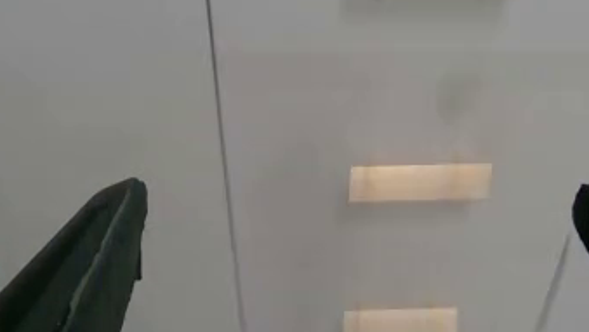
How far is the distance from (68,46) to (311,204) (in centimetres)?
28.8

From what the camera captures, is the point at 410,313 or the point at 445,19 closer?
the point at 445,19

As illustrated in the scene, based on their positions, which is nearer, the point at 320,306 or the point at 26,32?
the point at 26,32

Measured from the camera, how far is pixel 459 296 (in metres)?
0.73

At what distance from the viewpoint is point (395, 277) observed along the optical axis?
705mm

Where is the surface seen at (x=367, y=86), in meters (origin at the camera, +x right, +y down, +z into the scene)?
(0.071, -0.077, 0.559)

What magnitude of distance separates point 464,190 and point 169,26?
0.35 m

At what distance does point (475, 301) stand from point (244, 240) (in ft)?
1.05

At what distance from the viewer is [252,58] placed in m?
0.54

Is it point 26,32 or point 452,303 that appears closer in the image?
point 26,32

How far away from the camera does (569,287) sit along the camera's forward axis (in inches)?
28.65

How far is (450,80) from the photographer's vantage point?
1.829 feet

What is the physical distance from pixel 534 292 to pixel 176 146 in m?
0.50

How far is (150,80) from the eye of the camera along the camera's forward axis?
551mm

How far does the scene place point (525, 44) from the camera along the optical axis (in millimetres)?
540

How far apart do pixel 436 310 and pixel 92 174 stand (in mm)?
461

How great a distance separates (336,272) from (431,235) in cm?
12.5

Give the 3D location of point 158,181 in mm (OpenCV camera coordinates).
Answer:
(-142, 18, 611)

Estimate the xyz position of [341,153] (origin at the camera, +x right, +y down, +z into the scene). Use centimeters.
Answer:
(5.0, -1.2, 60.1)

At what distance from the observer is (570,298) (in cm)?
73.9

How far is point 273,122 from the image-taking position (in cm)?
57.8
